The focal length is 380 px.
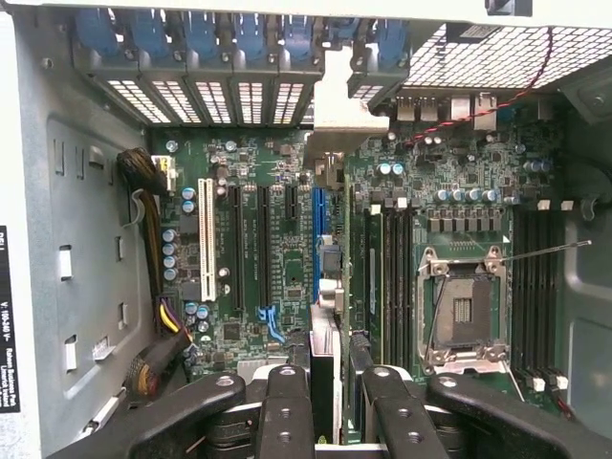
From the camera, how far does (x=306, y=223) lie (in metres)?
0.282

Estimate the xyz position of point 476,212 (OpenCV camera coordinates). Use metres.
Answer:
(0.137, -0.017, 0.299)

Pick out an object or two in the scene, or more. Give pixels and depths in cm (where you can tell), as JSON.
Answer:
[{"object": "gpu", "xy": [328, 315]}, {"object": "open CPU socket", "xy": [465, 311], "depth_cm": 30.0}]

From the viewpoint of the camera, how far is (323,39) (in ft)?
0.556

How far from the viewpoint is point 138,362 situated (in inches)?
8.25

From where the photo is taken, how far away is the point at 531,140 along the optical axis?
302 mm

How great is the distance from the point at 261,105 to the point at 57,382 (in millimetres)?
169

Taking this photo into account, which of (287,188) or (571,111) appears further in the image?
(571,111)

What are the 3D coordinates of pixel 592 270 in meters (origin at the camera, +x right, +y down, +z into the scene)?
(0.225, 0.028, 0.291)

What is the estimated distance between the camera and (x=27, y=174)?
0.128 m

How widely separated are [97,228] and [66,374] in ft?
0.225

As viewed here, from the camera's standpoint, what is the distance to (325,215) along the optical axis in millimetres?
281

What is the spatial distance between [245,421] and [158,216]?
19.0 centimetres

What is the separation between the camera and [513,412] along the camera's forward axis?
0.286 ft

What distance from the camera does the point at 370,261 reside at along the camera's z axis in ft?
0.924

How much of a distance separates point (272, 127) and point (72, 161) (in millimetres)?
146

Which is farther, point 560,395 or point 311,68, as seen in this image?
point 560,395
